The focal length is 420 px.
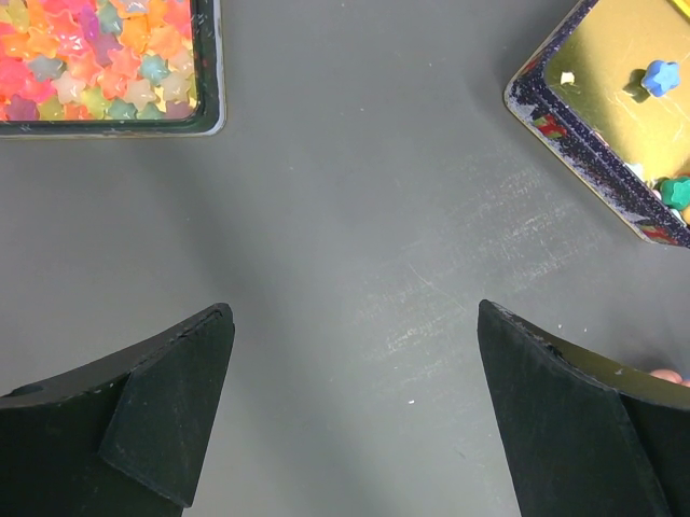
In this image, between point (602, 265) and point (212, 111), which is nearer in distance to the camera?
point (212, 111)

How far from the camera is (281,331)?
0.32 m

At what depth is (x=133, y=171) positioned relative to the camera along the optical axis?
30.0 cm

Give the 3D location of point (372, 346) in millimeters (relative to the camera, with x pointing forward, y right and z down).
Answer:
(324, 17, 67)

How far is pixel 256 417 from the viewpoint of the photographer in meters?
0.33

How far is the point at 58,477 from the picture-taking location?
6.5cm

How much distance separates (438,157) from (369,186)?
55 millimetres

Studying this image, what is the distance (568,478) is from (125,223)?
0.31m

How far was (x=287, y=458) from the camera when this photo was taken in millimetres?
333

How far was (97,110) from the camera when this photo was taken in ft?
0.94

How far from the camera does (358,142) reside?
0.30 metres

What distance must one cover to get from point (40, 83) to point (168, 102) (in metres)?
0.08

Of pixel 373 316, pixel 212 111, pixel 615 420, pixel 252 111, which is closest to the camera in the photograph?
pixel 615 420

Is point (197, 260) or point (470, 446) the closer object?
point (197, 260)

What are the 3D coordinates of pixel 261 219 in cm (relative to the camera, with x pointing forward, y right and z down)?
(30.8, -6.5, -2.9)

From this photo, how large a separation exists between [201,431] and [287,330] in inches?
7.84

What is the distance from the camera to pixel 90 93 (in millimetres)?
283
